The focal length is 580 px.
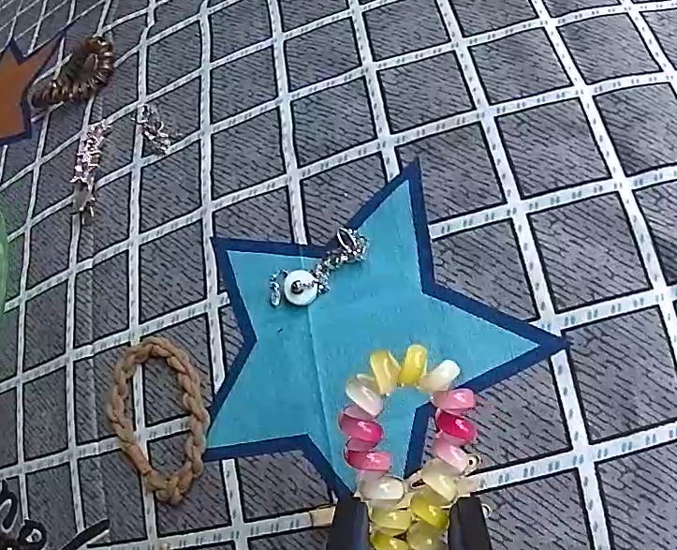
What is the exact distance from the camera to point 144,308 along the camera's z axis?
23.5 centimetres

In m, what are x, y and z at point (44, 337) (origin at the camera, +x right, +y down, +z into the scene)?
(-0.144, 0.025, 0.254)

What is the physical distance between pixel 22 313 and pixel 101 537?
0.12 m

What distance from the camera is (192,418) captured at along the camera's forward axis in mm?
200

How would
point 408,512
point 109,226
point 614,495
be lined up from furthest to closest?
point 109,226
point 614,495
point 408,512

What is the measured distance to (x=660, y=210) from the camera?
17.7 cm

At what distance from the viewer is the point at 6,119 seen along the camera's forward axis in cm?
34.5

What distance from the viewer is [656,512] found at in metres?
0.14

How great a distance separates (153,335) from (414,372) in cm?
13.4

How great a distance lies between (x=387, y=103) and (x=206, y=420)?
14.2 centimetres

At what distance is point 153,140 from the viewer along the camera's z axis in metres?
0.27

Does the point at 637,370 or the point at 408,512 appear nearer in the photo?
the point at 408,512

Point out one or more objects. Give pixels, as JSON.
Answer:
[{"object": "beaded bracelet", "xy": [411, 427]}]

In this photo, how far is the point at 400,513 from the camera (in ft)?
0.36

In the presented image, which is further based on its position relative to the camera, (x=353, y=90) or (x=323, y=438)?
(x=353, y=90)

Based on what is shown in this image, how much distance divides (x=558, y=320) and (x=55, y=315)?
22.1cm

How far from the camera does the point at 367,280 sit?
20.3 centimetres

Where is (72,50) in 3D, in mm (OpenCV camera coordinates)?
(-180, -157, 340)
